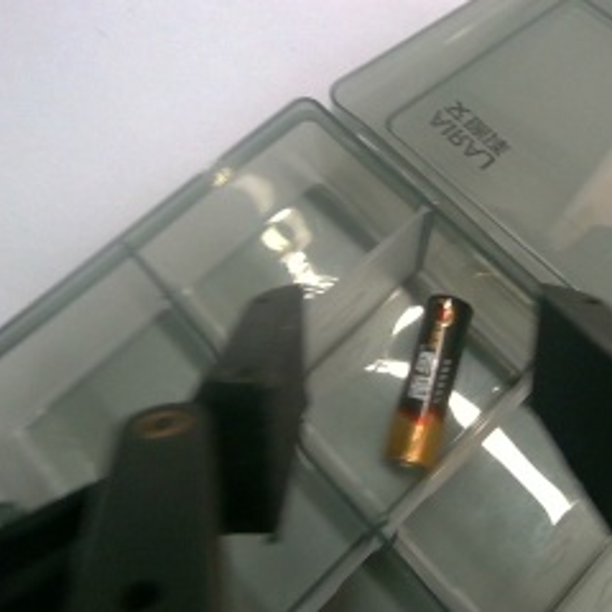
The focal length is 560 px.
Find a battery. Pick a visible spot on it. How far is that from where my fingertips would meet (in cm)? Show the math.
Where the fingertips would meet: pixel (412, 337), depth ≈ 11.2 cm
Battery: pixel (439, 348), depth ≈ 15.7 cm
Ahead = object depth - fingertip depth = 15.7 - 11.2 = 4.5 cm
Right of the fingertips ≈ 1.1 cm
Down from the fingertips ≈ 0.6 cm
Straight-line distance = √(ahead² + right² + down²) = √(4.5² + 1.1² + 0.6²) = 4.7 cm
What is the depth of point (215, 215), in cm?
19.1
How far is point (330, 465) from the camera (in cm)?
16.1
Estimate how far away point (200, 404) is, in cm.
7.1
